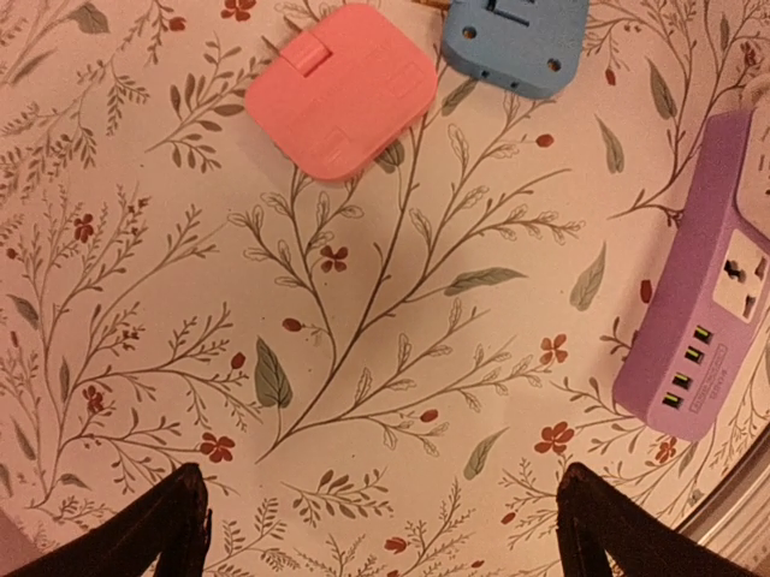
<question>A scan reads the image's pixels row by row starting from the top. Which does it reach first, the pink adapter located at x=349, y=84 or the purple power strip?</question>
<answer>The pink adapter.</answer>
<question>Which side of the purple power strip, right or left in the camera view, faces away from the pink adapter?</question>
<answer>Right.</answer>
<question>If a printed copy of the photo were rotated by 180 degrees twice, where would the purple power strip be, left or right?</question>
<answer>Right.</answer>
